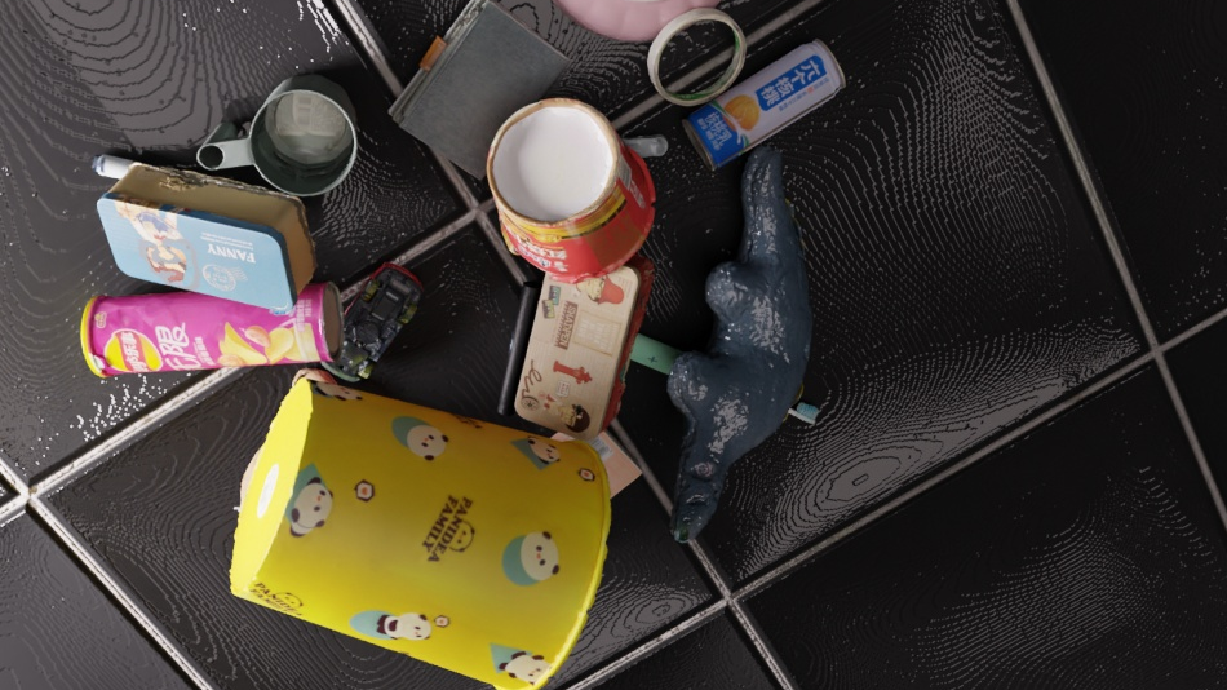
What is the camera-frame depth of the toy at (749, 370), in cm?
107.0
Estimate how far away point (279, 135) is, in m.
0.925
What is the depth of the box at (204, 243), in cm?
97.1
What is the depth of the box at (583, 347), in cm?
107.6
